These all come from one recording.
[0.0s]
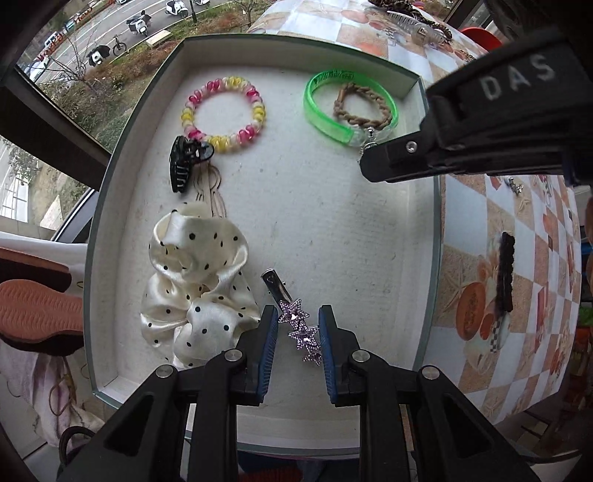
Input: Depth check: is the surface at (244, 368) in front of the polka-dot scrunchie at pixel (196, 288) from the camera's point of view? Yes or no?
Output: yes
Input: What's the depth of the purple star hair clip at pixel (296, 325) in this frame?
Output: approx. 129 mm
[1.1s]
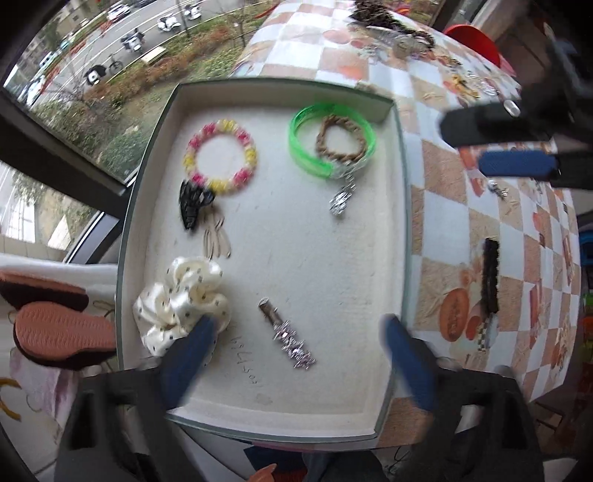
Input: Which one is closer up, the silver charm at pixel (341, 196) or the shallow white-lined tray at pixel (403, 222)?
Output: the shallow white-lined tray
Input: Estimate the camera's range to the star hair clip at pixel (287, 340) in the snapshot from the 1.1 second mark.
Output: approx. 165 mm
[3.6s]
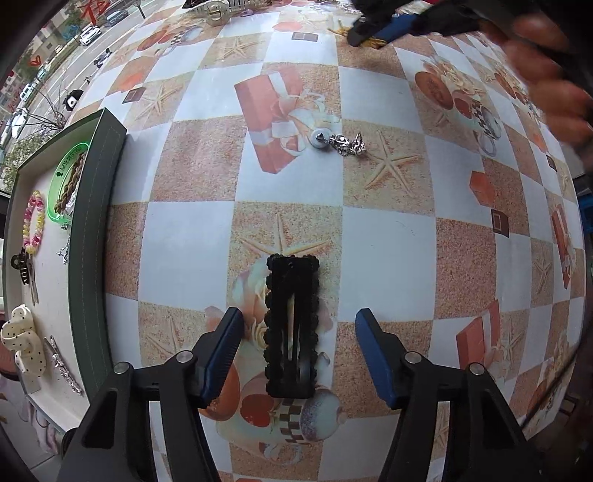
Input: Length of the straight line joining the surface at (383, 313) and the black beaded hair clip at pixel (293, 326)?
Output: approx. 54 mm
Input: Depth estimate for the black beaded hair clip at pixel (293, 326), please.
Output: approx. 119 mm
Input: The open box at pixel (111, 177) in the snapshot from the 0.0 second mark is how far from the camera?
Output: approx. 104 mm
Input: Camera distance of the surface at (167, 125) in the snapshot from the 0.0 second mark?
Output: approx. 138 mm
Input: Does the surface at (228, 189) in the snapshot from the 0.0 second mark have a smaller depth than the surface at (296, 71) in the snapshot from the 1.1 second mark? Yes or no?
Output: yes
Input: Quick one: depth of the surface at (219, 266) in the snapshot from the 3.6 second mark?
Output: approx. 126 mm
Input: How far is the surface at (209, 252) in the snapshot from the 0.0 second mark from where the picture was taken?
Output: approx. 102 mm
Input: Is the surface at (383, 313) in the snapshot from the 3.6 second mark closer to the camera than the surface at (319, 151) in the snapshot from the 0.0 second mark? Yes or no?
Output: yes
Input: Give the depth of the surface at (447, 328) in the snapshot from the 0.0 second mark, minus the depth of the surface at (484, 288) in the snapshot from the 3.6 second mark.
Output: 28 mm
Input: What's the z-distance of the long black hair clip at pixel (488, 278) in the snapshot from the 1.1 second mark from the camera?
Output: approx. 185 mm
